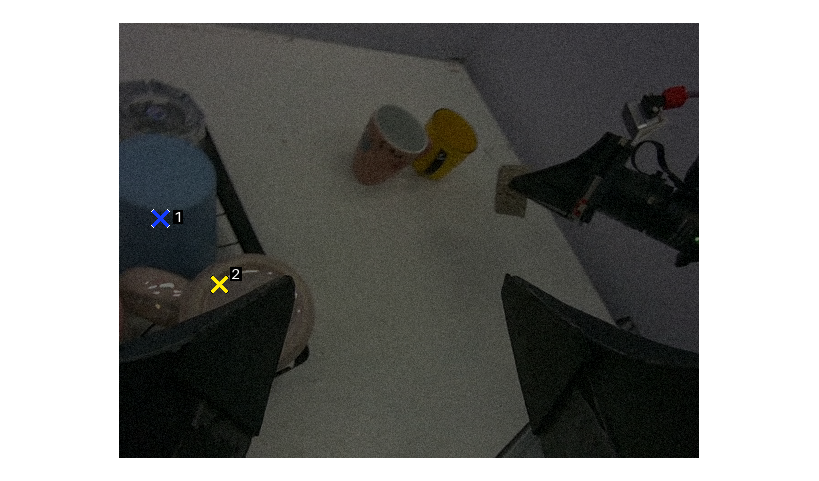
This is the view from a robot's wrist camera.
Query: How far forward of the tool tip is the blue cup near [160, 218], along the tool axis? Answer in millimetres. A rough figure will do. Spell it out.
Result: eighty millimetres
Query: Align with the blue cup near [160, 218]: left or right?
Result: left
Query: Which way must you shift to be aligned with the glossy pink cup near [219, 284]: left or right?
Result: left
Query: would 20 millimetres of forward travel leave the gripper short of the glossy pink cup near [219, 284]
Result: yes
